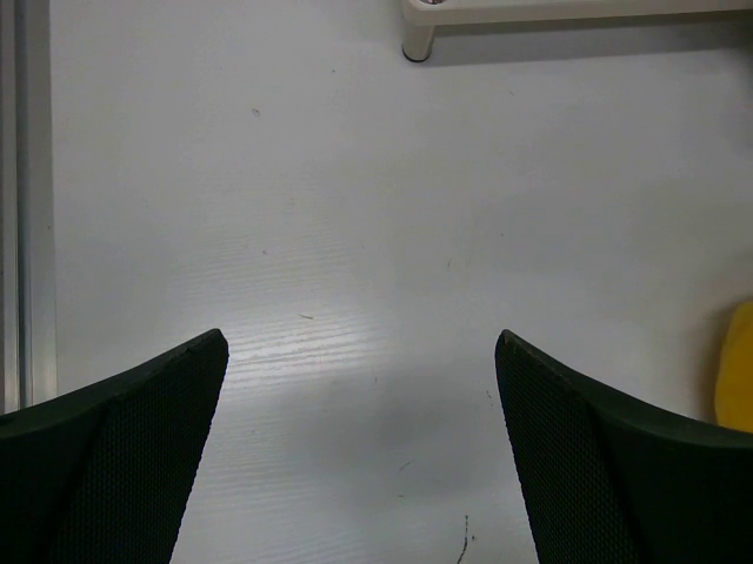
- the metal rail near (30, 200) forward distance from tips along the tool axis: 0.182 m.
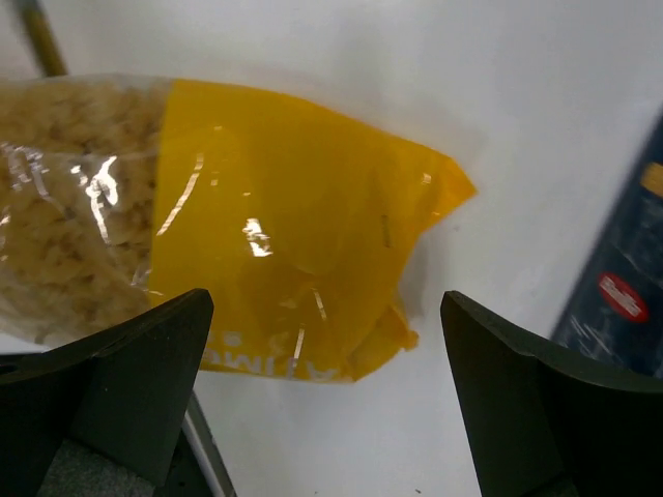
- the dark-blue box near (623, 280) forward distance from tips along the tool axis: 0.043 m.
